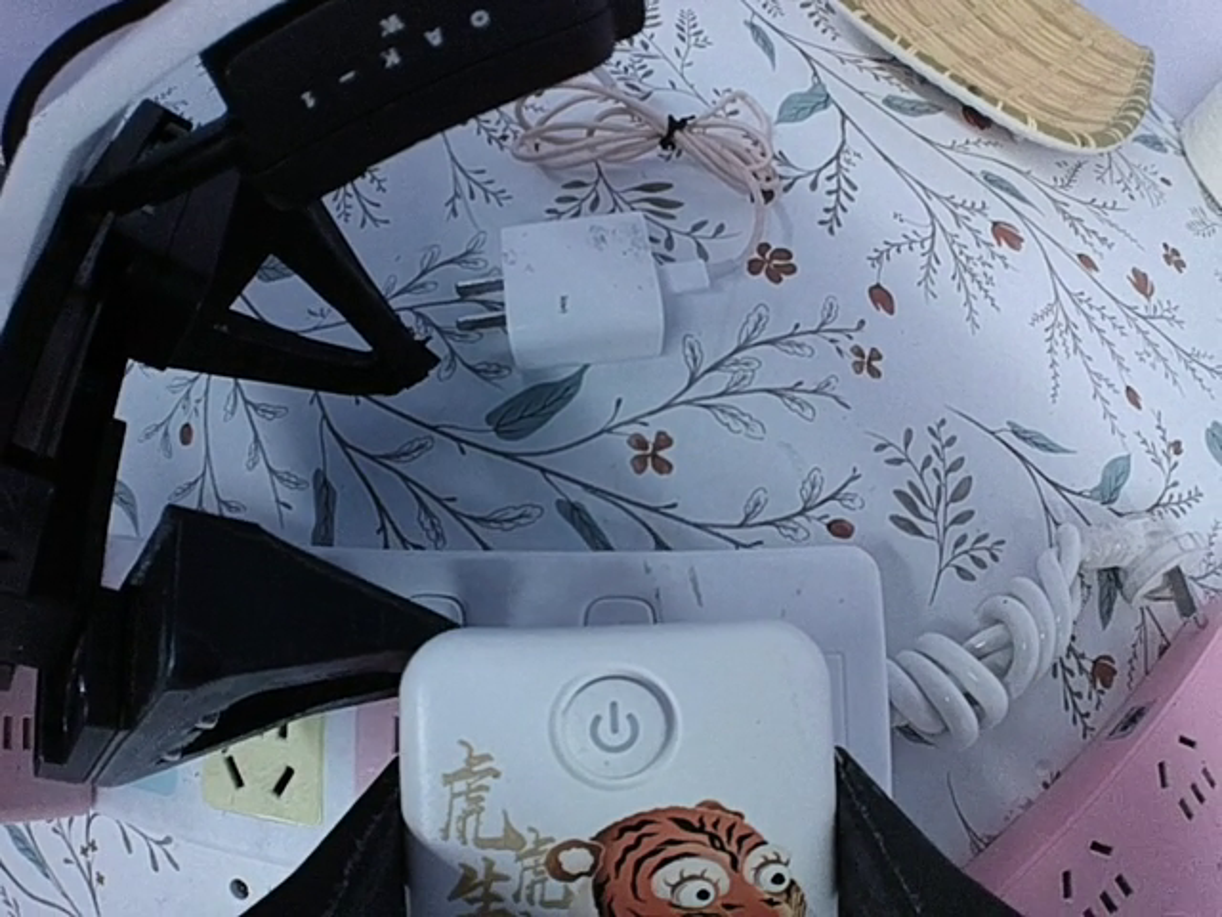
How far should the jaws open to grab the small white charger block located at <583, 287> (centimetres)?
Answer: 4.2 cm
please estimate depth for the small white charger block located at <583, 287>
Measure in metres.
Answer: 0.170 m
